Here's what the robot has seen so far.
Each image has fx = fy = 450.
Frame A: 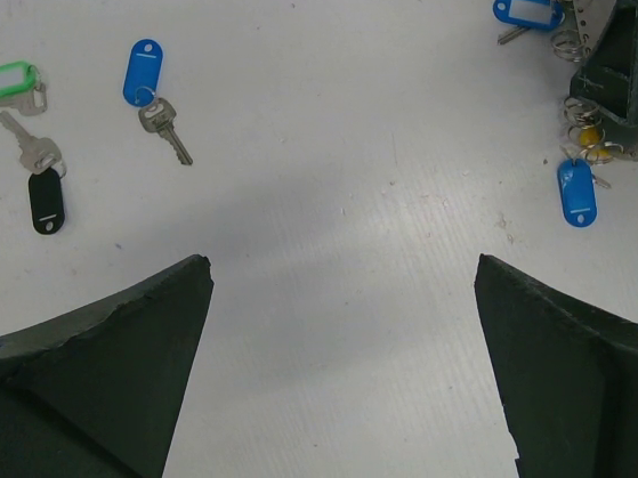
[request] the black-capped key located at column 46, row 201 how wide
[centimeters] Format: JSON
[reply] {"value_cm": 2.1}
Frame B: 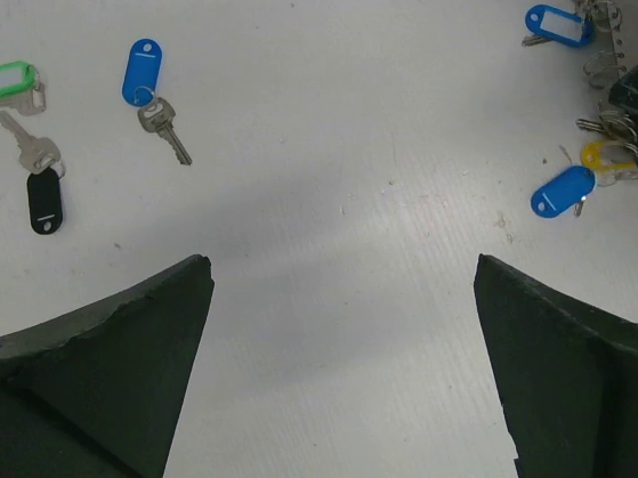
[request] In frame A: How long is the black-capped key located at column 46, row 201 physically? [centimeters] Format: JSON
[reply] {"value_cm": 4.4}
